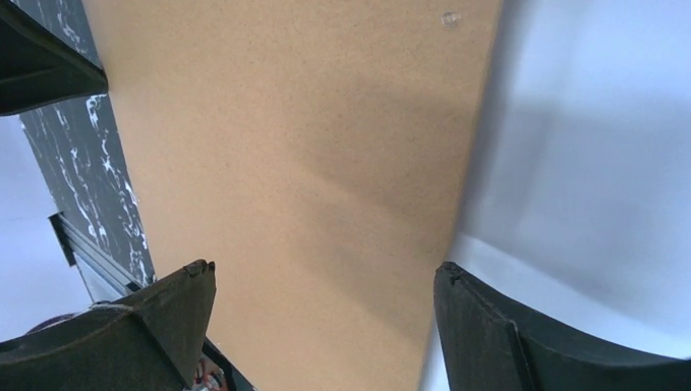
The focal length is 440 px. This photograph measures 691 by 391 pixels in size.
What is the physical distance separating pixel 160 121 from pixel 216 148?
65 millimetres

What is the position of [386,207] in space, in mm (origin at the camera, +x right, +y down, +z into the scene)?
(17, 5, 183)

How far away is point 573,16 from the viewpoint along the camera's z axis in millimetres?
122

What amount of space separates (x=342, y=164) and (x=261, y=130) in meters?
0.055

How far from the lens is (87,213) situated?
52.3cm

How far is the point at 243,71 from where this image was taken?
8.39 inches

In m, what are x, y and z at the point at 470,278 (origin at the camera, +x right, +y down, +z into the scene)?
(0.035, 0.023, 0.122)

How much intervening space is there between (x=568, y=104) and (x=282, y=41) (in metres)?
0.114

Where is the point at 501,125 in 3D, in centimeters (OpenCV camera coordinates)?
(5.0, -2.2, 14.4)

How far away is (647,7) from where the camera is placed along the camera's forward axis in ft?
0.365

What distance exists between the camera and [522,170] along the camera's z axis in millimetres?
147

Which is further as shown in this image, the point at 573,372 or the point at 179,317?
the point at 179,317

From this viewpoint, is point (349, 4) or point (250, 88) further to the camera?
point (250, 88)

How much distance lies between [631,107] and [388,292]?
0.401 ft

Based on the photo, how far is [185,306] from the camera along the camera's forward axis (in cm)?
12.0

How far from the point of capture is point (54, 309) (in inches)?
26.71

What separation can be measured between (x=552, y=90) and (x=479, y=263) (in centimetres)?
6.9

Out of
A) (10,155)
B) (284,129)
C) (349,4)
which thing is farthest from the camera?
(10,155)

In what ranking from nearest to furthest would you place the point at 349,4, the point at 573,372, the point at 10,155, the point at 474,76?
the point at 573,372, the point at 474,76, the point at 349,4, the point at 10,155

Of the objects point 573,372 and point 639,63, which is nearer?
point 573,372

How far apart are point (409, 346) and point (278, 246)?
94mm

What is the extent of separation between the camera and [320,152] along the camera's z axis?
198mm

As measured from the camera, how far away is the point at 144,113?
30.7 centimetres
